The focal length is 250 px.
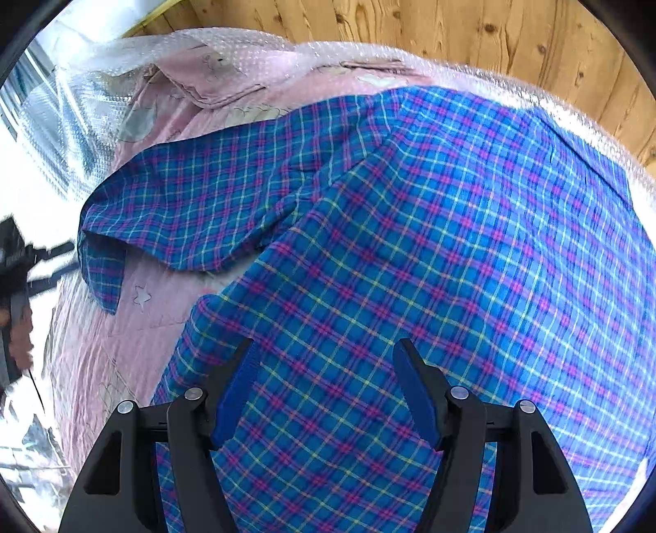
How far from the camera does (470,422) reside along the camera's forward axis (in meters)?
0.050

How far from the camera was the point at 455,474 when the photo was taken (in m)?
0.035

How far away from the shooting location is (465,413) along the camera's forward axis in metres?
0.053

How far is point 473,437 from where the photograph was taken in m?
0.044

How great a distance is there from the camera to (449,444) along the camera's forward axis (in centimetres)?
4.7
